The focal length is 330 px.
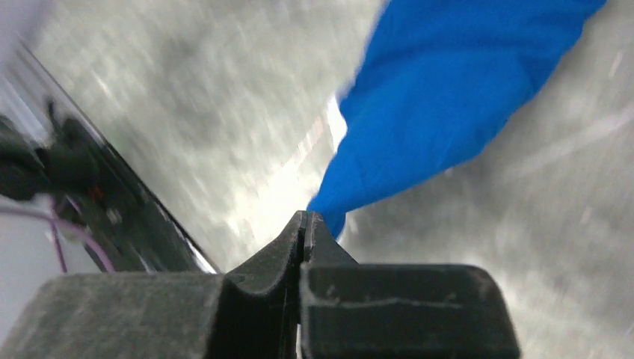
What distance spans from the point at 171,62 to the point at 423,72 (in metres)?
0.305

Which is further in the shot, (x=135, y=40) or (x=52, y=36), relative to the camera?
(x=52, y=36)

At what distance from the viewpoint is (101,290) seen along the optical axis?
33mm

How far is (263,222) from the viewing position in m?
0.330

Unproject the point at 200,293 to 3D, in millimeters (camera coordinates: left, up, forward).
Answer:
(12, -12, 33)

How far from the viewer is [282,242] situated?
10.5 cm

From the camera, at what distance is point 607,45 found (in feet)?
0.750

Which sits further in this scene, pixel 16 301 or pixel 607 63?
pixel 16 301

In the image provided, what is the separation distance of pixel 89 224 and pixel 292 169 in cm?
30.7

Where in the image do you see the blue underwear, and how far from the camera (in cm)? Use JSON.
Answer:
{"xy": [441, 104], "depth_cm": 24.6}

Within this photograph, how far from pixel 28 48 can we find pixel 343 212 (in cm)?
61.5

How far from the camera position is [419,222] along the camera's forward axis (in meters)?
0.271

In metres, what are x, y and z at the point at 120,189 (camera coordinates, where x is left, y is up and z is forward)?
(0.253, -0.015, 0.404)

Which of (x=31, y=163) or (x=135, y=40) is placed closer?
(x=31, y=163)

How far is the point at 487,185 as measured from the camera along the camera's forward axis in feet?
0.829

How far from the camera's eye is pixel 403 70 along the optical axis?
0.267 meters

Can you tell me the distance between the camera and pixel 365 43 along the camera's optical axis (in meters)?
0.298

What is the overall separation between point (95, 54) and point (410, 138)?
0.465 metres
